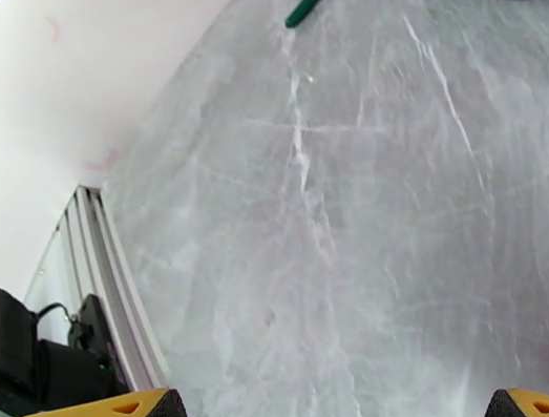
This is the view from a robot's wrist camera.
Operator: Guess how far the point at column 455, row 151 is from the lens.
Robot: Estimated at 208mm.
Operator: So is the point at column 310, row 372 further from the camera than 400mm, would you say? (Y/N)
Robot: N
Operator: Find the real distance, not the image one, between the point at column 204, row 111 and the point at column 258, row 347.
Robot: Estimated: 228mm.
Operator: I need to know which is nearer the camera, the point at column 204, row 111 or the point at column 97, row 12.
Robot: It's the point at column 204, row 111.
Operator: Can you tell me which is farther away, the point at column 259, row 9 or the point at column 403, row 85?
Robot: Farther: the point at column 259, row 9
Operator: Could you check if the point at column 258, row 347 is closer to the camera than 510mm? (Y/N)
Robot: Y
